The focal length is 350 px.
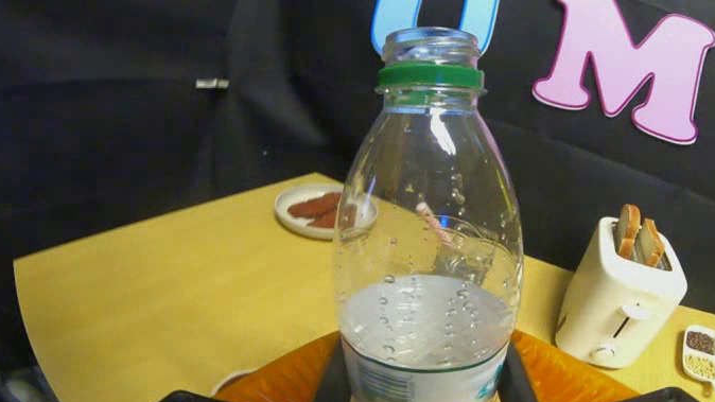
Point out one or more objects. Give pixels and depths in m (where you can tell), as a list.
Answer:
- green neck ring (431, 76)
- round white plate (286, 219): 0.627 m
- pale wooden table (164, 295): 0.419 m
- cream two-slot toaster (621, 303): 0.278 m
- small white divided dish (714, 356)

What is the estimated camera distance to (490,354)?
3.67 inches

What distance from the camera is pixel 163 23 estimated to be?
77.9 centimetres

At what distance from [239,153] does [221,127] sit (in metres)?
0.113

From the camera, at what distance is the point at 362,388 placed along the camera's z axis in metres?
0.106

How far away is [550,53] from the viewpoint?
53.3 cm

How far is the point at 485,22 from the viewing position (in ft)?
1.923

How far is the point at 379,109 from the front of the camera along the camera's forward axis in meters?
0.788

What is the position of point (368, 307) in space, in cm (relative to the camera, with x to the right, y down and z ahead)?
(0.2, 3.5, 9.6)

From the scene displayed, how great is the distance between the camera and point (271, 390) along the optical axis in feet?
0.316

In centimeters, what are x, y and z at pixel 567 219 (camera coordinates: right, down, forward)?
(41.5, 4.5, 60.5)

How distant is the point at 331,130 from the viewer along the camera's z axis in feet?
2.963

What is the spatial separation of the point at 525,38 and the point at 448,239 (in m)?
0.665

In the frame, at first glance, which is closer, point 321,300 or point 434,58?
point 434,58

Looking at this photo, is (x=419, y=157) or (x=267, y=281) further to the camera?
(x=267, y=281)

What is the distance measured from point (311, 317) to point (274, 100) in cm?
78.3

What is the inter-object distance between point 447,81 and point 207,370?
375 millimetres

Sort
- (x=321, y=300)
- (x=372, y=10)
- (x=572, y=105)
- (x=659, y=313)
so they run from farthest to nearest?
1. (x=372, y=10)
2. (x=572, y=105)
3. (x=321, y=300)
4. (x=659, y=313)
